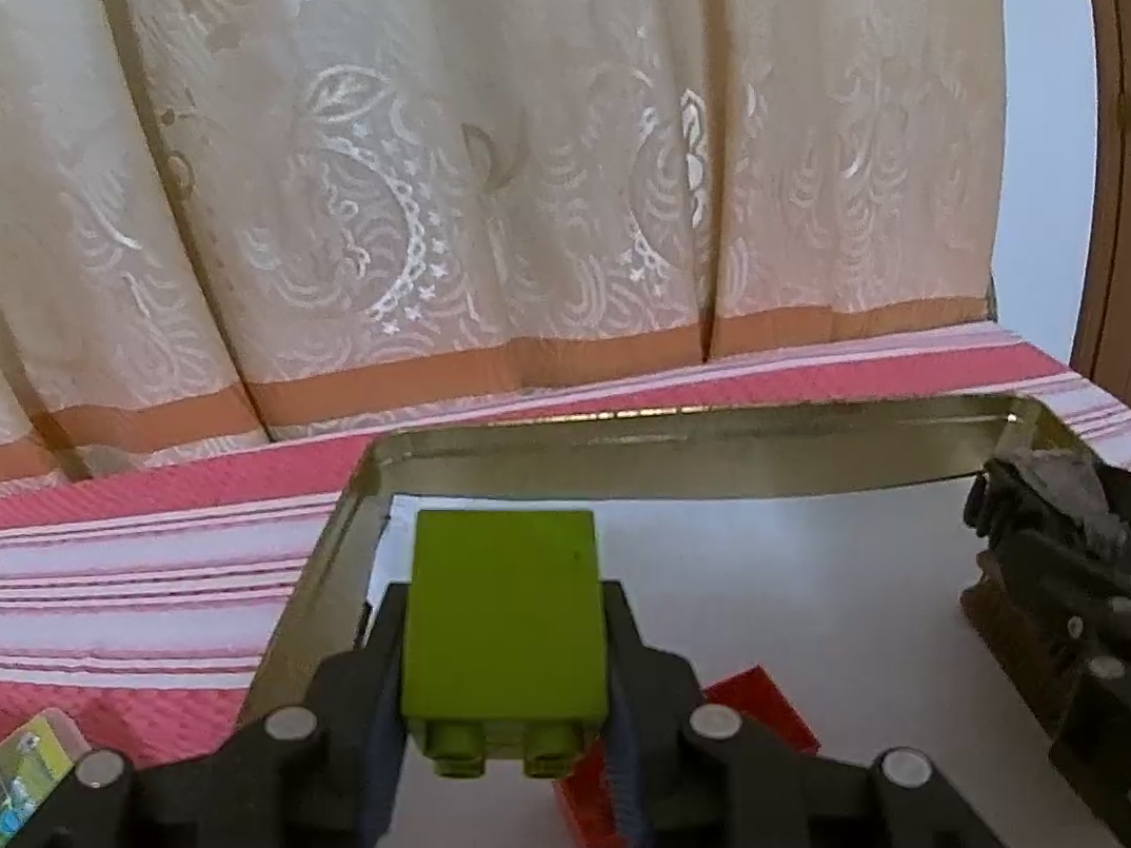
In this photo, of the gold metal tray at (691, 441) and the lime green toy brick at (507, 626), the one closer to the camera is the lime green toy brick.
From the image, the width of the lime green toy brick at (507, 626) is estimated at 3.2 cm.
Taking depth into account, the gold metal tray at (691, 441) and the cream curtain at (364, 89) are 21.9 cm apart.
